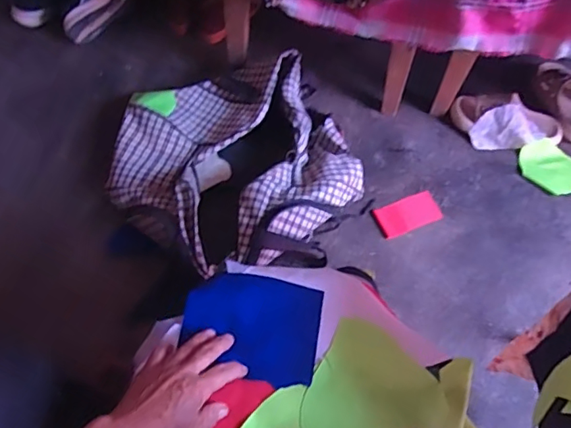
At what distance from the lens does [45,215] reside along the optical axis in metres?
0.914

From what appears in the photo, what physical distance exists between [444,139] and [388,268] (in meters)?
0.324

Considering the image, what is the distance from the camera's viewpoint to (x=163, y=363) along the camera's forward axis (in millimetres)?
519

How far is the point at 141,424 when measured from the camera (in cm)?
44.9

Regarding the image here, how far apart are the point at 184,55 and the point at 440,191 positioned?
0.616 meters

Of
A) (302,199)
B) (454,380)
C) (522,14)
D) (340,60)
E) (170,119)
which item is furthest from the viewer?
(340,60)

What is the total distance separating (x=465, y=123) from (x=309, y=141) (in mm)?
328

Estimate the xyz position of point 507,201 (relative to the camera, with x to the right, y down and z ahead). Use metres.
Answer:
(0.423, -0.025, 1.027)

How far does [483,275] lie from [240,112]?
1.765ft

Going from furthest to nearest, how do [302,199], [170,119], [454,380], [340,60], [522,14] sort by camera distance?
[340,60], [170,119], [302,199], [522,14], [454,380]

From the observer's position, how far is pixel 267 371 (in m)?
0.562

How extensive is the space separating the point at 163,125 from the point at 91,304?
352 millimetres

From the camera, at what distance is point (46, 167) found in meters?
0.939

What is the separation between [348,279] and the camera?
63.0 cm

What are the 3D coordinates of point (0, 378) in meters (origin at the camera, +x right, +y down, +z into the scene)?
(-0.234, 0.135, 0.422)

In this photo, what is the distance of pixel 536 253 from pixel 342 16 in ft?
1.778

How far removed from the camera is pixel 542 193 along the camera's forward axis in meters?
1.032

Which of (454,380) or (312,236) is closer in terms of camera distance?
(454,380)

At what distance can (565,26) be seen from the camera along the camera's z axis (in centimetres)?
76.5

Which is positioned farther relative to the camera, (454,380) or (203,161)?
(203,161)

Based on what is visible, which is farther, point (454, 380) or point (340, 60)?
point (340, 60)

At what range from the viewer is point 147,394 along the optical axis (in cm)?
47.4

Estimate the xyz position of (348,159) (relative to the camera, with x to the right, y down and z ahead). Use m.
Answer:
(0.115, -0.100, 0.975)
